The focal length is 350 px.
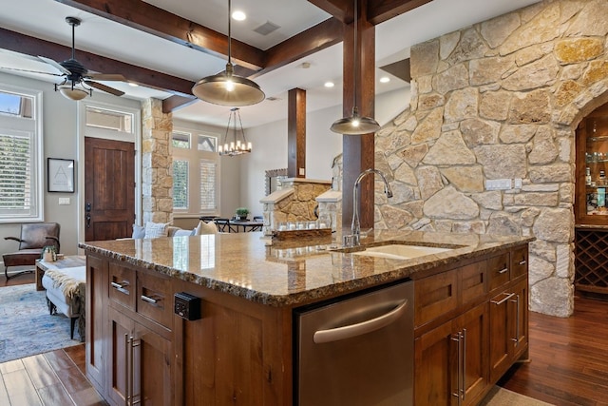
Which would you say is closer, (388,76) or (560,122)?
(560,122)

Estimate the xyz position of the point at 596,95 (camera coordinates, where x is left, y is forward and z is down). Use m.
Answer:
(-2.60, 3.10, -0.96)

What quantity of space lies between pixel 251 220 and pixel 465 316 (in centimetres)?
693

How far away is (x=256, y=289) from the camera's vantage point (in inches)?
36.3

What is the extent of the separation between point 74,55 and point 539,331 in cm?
613

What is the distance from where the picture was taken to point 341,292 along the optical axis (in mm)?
1008

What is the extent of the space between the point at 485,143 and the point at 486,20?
1.30 metres

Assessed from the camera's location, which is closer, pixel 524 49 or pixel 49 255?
pixel 524 49

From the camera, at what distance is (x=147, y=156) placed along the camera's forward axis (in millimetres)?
6781

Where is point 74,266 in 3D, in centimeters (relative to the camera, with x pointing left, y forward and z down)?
(264, 400, 73)

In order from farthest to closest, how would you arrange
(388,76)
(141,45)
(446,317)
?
1. (388,76)
2. (141,45)
3. (446,317)

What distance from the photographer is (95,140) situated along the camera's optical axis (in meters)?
6.54

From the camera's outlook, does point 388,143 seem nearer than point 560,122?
No

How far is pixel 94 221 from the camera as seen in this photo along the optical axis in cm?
653

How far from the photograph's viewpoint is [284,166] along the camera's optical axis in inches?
335

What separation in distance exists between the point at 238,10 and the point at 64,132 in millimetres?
4419

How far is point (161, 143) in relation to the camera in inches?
267

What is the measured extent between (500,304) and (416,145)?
2.63 meters

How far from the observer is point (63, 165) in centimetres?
617

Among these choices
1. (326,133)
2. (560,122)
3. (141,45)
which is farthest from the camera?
(326,133)

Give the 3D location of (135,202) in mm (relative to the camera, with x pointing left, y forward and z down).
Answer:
(3403, 7027, -19)

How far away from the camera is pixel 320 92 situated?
6270 mm

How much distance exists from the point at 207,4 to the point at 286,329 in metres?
3.66
